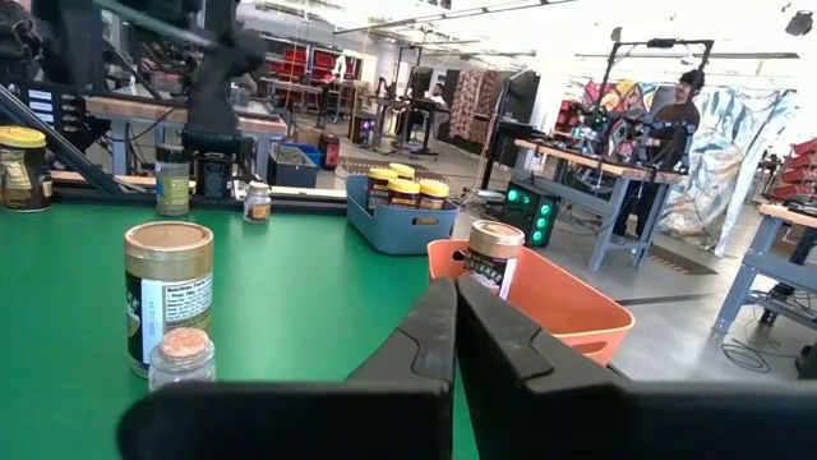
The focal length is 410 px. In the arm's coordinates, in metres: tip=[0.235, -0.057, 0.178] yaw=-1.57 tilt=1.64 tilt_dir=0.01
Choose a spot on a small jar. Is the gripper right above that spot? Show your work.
Small jar: pixel (183, 355)
Spot straight below the gripper: below the picture
Error right in the picture ≈ -0.135 m
Error up in the picture ≈ 0.135 m
Picture right, in the arm's axes = (cos(yaw), sin(yaw)) = (cos(-1.57), sin(-1.57)) = (0.001, -1.000)
Picture up, in the arm's axes = (-sin(yaw), cos(yaw)) = (1.000, 0.001)
Move = error right × picture right + error up × picture up = -0.135 × (0.001, -1.000) + 0.135 × (1.000, 0.001) = (0.135, 0.135) m
Target = tip + move = (0.235, -0.057) + (0.135, 0.135) = (0.370, 0.078) m
Distance to move = √(0.135² + 0.135²) = 0.191 m
Lined up (within 0.02 m)? 0.191 ≥ 0.02, so no
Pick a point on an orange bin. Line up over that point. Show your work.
Orange bin: pixel (575, 312)
Spot straight below the gripper: below the picture
Error right in the picture ≈ 0.201 m
Error up in the picture ≈ 0.305 m
Picture right, in the arm's axes = (cos(yaw), sin(yaw)) = (cos(-1.57), sin(-1.57)) = (0.001, -1.000)
Picture up, in the arm's axes = (-sin(yaw), cos(yaw)) = (1.000, 0.001)
Move = error right × picture right + error up × picture up = 0.201 × (0.001, -1.000) + 0.305 × (1.000, 0.001) = (0.305, -0.201) m
Target = tip + move = (0.235, -0.057) + (0.305, -0.201) = (0.540, -0.258) m
Distance to move = √(0.305² + (-0.201)²) = 0.365 m
Already lined up (within 0.02 m)? 0.365 ≥ 0.02, so no
